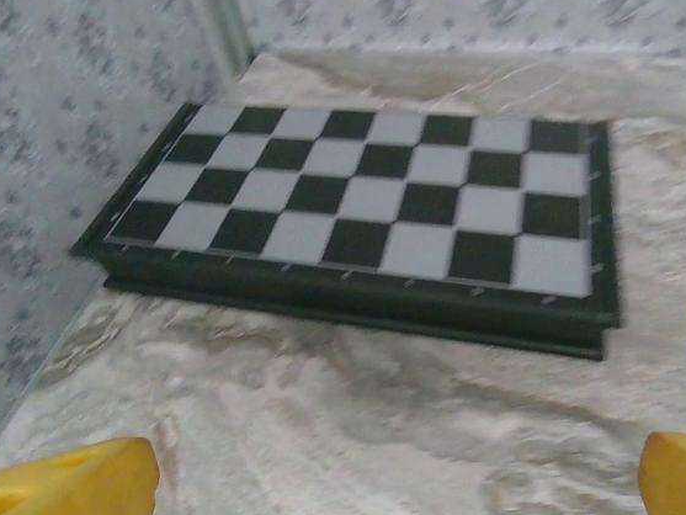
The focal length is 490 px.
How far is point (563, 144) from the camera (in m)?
0.345
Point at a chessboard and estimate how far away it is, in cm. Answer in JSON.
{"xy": [452, 226], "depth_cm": 30.9}
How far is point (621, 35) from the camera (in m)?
0.494
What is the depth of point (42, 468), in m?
0.076
